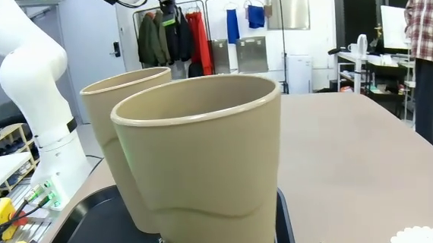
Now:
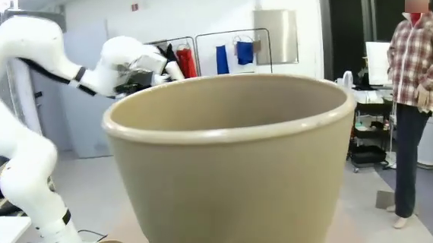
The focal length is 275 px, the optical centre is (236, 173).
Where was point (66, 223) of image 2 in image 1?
[71, 131]
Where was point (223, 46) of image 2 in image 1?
[234, 10]
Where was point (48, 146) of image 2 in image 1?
[58, 48]
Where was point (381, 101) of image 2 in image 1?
[396, 65]
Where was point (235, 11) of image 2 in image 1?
out of view
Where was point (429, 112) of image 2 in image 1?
out of view
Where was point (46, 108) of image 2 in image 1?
hidden
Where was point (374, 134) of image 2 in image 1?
[389, 97]
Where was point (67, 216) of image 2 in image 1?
[73, 124]
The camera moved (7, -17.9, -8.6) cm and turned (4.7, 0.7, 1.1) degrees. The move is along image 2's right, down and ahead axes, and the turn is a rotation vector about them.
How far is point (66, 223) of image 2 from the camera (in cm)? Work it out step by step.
Match in image 1: (71, 131)
Lens distortion: too large to triangulate
Depth ≈ 63.4 cm
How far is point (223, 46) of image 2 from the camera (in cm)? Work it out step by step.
Match in image 1: (234, 10)
Lens distortion: too large to triangulate
Depth ≈ 335.6 cm
